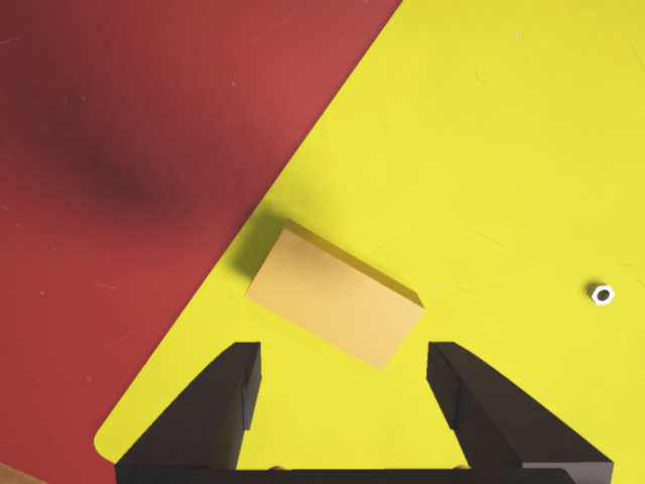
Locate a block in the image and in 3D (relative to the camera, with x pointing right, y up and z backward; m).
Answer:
(335, 295), at (0.006, -0.025, -0.201)

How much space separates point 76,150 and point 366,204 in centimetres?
14.2

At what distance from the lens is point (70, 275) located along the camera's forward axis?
22.3cm

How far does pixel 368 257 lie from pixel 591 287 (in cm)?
11.5

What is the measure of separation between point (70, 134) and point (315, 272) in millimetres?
134

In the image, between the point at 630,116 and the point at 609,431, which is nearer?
the point at 630,116

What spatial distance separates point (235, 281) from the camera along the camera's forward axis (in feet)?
0.73

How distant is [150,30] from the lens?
19.1cm

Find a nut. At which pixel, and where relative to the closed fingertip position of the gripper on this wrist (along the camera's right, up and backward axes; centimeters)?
(604, 296), offset (13.7, 1.3, -7.0)

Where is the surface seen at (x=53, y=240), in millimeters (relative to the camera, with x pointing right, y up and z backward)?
(-136, 1, -218)

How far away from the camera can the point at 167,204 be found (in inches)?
8.37

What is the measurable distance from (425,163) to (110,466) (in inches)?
9.83

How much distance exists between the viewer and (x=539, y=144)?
202 mm

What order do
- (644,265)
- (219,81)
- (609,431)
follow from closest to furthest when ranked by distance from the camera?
(219,81)
(644,265)
(609,431)

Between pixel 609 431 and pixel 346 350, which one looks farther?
pixel 609 431

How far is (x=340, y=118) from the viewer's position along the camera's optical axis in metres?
0.20

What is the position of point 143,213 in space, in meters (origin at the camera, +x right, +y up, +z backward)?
(-0.089, 0.014, -0.214)

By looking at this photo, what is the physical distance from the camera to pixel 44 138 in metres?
0.20

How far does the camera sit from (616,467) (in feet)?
0.83
